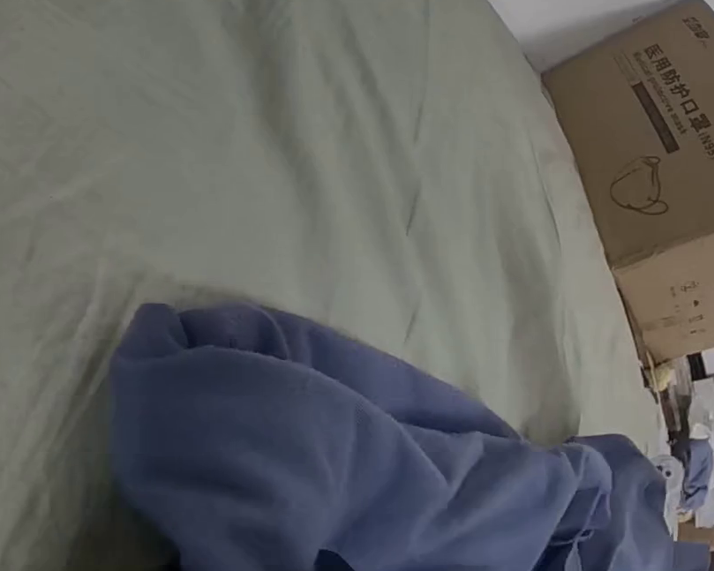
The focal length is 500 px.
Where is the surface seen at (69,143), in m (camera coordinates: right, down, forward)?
(-0.071, -0.038, 0.109)

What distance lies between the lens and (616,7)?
1029 millimetres

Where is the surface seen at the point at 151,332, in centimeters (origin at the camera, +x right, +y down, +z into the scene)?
(-4.5, 1.0, 10.4)

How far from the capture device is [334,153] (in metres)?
0.205

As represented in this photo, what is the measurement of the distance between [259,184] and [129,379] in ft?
0.280

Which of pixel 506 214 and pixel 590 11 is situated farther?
pixel 590 11

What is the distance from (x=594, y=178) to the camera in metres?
0.985

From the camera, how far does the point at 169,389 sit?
0.309 feet

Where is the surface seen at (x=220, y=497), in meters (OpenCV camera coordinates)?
(-0.025, 0.040, 0.086)

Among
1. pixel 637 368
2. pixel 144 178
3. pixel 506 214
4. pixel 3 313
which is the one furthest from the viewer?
pixel 637 368

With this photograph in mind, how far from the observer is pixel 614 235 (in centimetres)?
90.6

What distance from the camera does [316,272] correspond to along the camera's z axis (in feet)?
0.550

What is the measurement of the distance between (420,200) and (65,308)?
0.629 feet

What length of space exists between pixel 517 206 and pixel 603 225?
2.073ft

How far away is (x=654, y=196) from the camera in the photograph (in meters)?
0.879

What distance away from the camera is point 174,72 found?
148 millimetres

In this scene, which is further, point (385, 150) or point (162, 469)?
point (385, 150)

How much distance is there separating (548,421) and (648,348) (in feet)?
3.375

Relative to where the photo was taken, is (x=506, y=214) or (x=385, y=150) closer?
(x=385, y=150)

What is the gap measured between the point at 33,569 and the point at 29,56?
12.7cm

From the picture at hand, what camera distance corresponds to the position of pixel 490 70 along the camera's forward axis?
0.587 metres

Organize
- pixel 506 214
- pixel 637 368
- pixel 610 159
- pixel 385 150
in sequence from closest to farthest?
1. pixel 385 150
2. pixel 506 214
3. pixel 637 368
4. pixel 610 159

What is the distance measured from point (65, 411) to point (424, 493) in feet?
0.283
